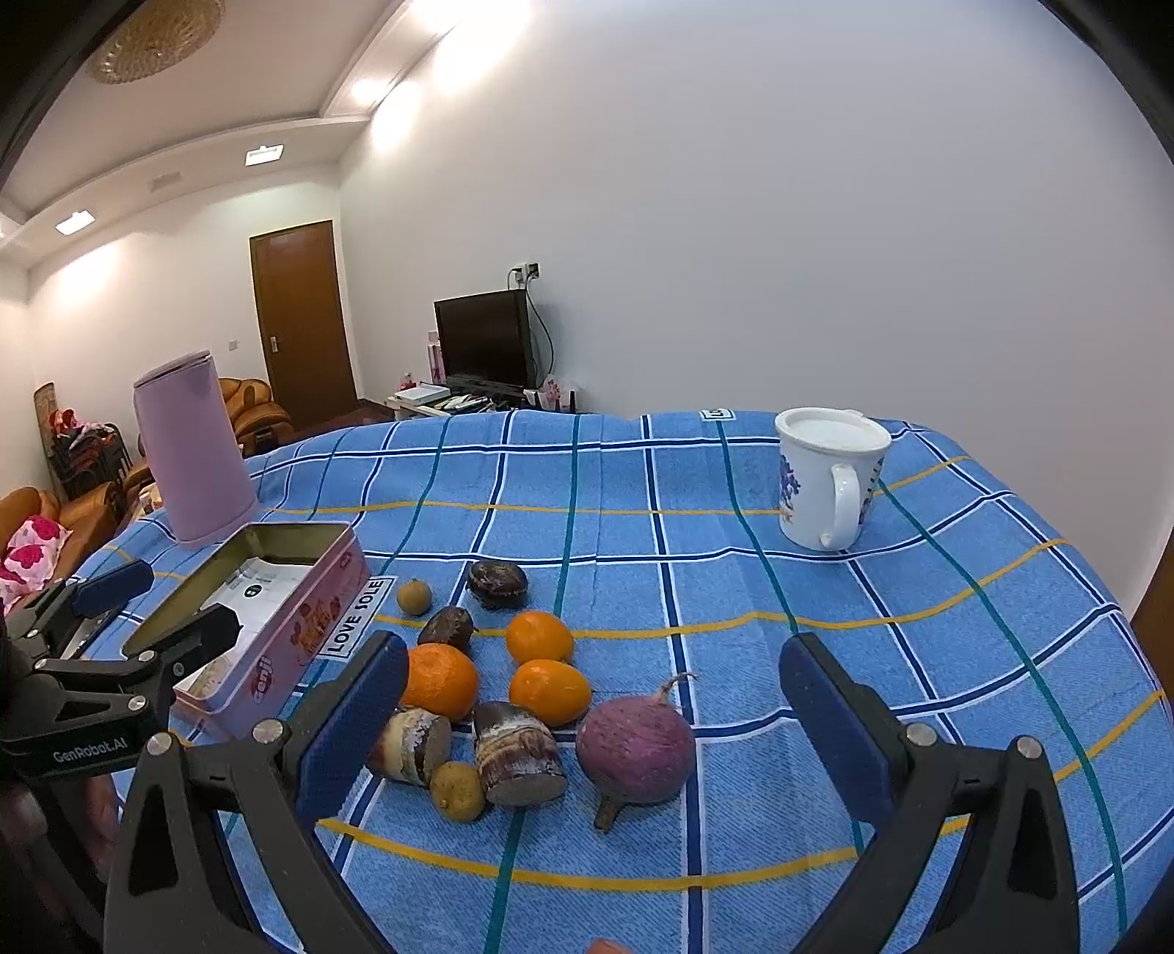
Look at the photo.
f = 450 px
If I'm looking into the lens and want the round purple turnip near x=633, y=743 moved next to the small yellow fruit near x=454, y=789, do I move it to my right or left?
right
Trimming the picture strip by strip from its top, does the dark brown fruit near x=499, y=584 survive longer than the small yellow fruit near x=454, y=789?
no
If a depth map placed the dark brown fruit near x=499, y=584 at the distance where the round purple turnip near x=633, y=743 really is, would the mapped distance for the dark brown fruit near x=499, y=584 be too high or too low?
too low
Pushing the small yellow fruit near x=454, y=789 over toward the round purple turnip near x=633, y=743: right or left, camera view?
right
